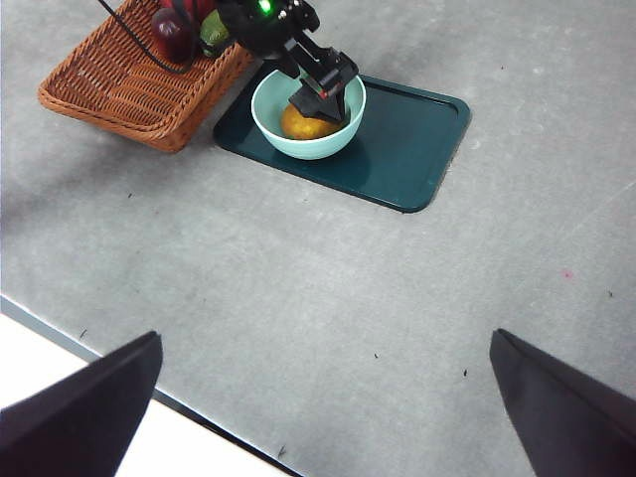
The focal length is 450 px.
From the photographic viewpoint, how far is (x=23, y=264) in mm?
469

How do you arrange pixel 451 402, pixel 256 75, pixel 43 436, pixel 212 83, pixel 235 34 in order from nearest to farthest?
pixel 43 436 → pixel 451 402 → pixel 235 34 → pixel 212 83 → pixel 256 75

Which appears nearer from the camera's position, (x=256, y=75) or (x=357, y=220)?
(x=357, y=220)

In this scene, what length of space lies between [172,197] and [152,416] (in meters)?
0.228

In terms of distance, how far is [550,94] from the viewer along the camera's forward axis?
51.6 cm

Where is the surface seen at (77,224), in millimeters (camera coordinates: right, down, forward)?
(-270, -14, 488)

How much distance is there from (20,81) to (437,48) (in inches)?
22.33

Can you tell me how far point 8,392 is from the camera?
0.401 m

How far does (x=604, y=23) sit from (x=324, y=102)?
39.7 cm

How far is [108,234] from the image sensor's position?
47.7 cm

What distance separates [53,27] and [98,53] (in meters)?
0.202

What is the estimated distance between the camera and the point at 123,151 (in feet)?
1.757

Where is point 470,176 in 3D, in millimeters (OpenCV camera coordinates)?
(151, -64, 470)

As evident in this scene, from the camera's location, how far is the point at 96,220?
0.488 meters

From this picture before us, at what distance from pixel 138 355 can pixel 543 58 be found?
58.8 centimetres

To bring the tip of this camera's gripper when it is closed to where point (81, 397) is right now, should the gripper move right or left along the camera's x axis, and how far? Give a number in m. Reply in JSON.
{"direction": "left", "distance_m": 0.049}

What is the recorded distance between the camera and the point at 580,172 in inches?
18.09

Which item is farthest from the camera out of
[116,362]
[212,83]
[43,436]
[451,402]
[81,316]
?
[212,83]

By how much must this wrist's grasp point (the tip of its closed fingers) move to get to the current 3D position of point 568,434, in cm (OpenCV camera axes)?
(4.7, 1.0, -3.4)

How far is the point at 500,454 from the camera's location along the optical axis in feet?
1.116

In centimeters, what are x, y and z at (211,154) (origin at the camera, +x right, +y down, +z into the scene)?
(-13.4, -9.6, 52.1)

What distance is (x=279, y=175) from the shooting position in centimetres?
49.6

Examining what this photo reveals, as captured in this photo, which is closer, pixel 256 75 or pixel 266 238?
pixel 266 238

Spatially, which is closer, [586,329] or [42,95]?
[586,329]

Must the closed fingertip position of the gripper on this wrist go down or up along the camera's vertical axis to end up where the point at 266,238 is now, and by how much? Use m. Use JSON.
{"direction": "up", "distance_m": 0.028}

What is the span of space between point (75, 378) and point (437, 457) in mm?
316

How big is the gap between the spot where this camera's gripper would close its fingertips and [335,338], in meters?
0.282
